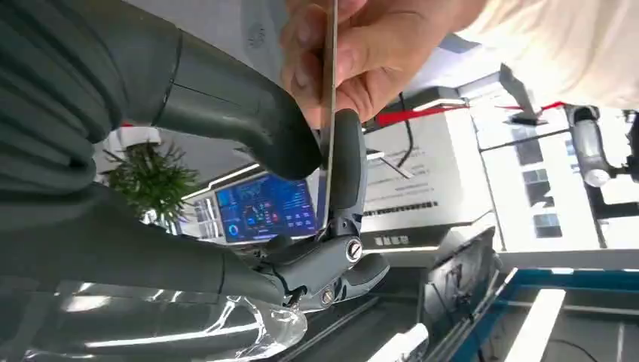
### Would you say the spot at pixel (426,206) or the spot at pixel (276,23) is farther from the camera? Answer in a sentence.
The spot at pixel (426,206) is deeper.

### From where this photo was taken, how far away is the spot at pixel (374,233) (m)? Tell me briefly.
5.76 m from the camera.

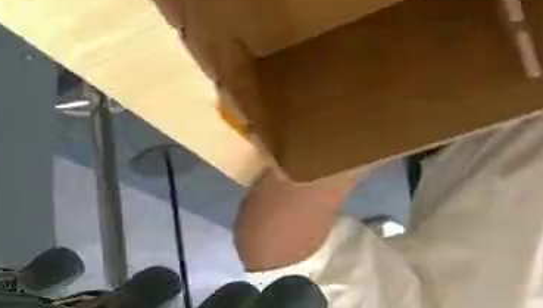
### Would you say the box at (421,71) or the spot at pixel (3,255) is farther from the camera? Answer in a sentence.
The spot at pixel (3,255) is deeper.

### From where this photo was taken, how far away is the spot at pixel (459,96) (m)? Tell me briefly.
0.25 m from the camera.

